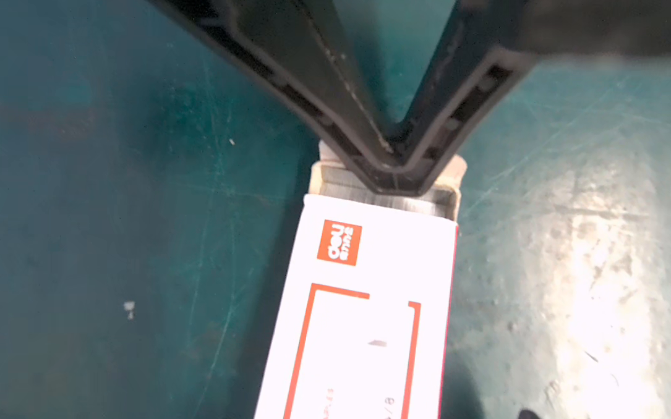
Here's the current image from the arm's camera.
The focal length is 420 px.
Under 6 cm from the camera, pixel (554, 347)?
No.
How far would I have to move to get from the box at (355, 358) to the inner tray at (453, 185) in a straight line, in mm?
45 mm.
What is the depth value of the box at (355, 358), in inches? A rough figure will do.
4 in.
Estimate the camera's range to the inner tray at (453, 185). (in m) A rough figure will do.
0.10 m.
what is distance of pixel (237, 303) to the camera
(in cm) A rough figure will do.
12 cm.
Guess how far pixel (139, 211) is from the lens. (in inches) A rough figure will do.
5 in.
